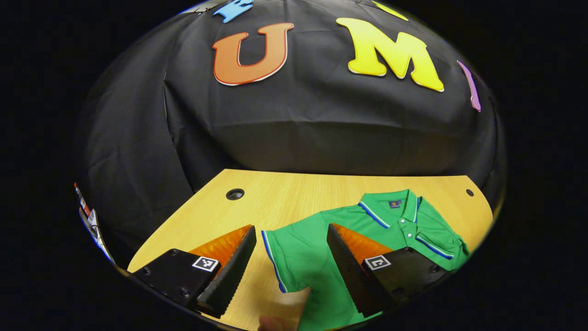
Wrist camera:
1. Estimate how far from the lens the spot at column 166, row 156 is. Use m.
0.429 m.
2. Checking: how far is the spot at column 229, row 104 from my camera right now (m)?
0.390 m.
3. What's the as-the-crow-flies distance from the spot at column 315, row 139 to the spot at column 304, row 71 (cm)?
21.9 cm.
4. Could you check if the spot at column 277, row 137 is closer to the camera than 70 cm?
Yes.
